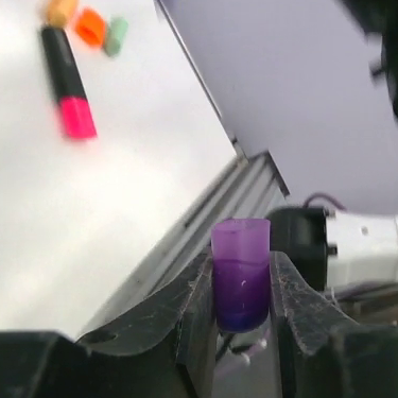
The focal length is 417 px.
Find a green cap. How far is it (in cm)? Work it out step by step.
Position in the image: (116, 36)
Edges: (112, 57), (119, 17)
Size in pixels = sqrt((119 - 112)^2 + (57 - 17)^2) = 41 px
Real size: about 4.5 cm
Depth = focal length * real size / size in pixels = 417 * 4.5 / 41 = 45.8 cm
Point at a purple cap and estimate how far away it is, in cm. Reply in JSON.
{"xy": [239, 296], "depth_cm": 12.1}
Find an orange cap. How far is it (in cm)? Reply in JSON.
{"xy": [90, 26], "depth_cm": 40.9}
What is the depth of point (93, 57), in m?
0.418
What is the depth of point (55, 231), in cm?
32.1
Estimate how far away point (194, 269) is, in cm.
12.0
